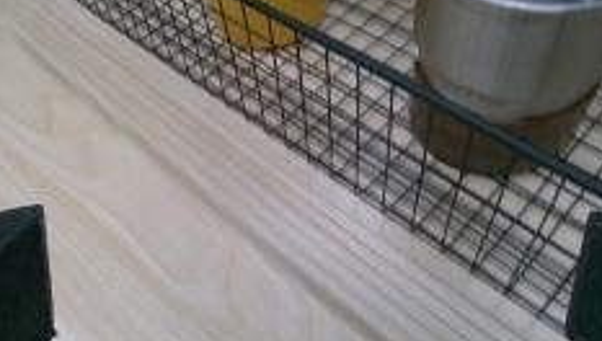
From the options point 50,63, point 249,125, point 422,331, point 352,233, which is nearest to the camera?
point 422,331

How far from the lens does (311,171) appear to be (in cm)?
24.3

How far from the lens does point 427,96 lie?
15.5 centimetres

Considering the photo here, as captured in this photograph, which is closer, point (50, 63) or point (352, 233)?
point (352, 233)

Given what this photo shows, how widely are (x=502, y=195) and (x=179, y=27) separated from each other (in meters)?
0.192

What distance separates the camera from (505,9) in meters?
0.166

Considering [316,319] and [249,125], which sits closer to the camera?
[316,319]

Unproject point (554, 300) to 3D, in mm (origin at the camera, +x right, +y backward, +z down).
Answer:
(87, -202, 46)

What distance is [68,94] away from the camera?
0.283 meters

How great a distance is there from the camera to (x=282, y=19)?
0.179 metres

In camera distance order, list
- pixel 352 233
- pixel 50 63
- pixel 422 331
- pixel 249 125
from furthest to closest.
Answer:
1. pixel 50 63
2. pixel 249 125
3. pixel 352 233
4. pixel 422 331

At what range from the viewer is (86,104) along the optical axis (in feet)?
0.912

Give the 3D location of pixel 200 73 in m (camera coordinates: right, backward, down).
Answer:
(-0.052, -0.284, -0.049)

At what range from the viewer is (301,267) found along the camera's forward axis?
0.216 m

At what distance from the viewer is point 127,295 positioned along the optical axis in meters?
0.213

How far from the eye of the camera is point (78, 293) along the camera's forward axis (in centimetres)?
21.5

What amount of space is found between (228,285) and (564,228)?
0.128 m

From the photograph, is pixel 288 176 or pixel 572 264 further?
pixel 288 176

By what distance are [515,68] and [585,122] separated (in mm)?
83

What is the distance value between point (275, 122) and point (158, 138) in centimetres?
5.5

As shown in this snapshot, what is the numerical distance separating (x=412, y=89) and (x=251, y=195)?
0.329 ft

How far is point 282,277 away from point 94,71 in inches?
6.32

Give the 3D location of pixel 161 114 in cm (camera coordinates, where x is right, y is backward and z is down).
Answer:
(-6.8, -26.9, -2.7)
